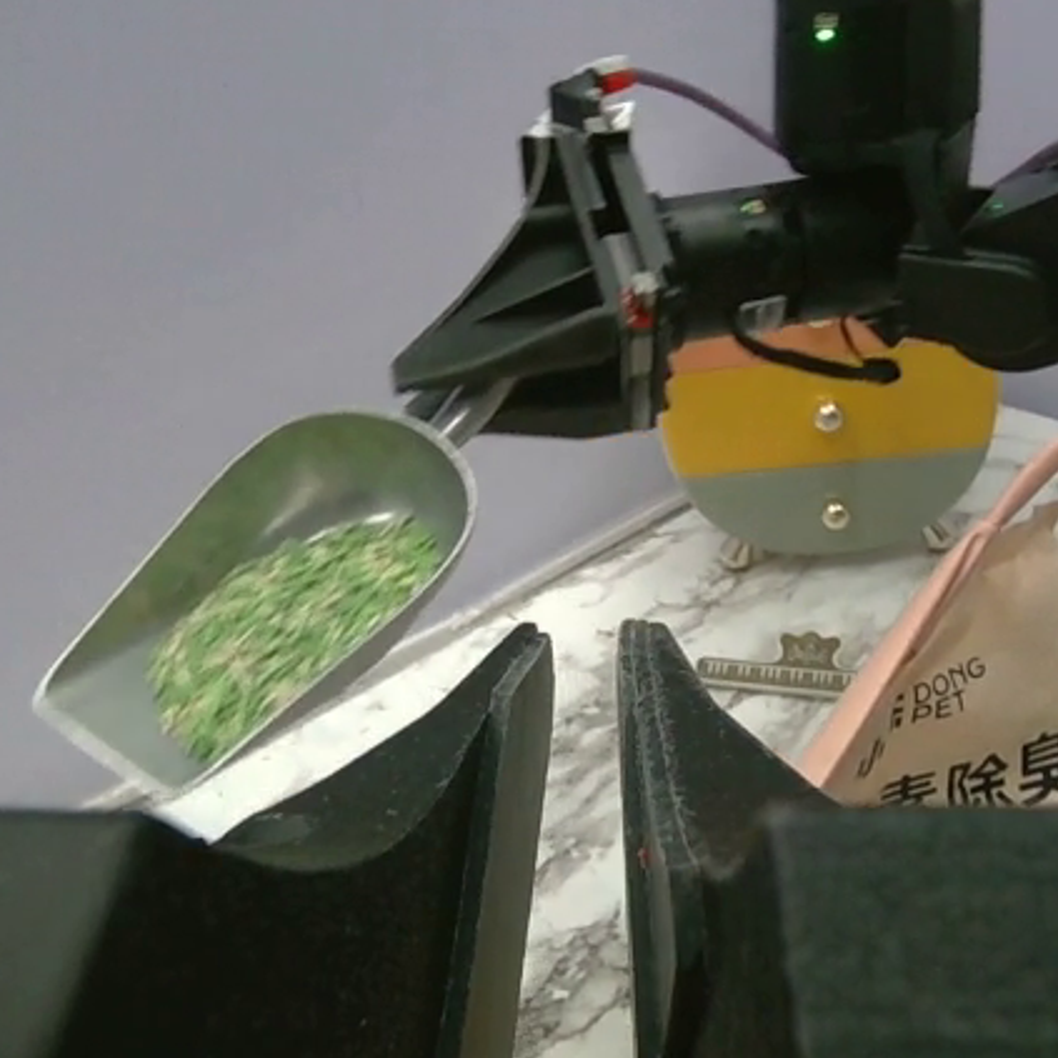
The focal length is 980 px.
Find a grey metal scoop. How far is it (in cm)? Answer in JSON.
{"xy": [336, 468], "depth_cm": 32.7}
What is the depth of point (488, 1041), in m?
0.09
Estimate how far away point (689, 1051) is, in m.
0.06
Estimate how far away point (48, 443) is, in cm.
58.3
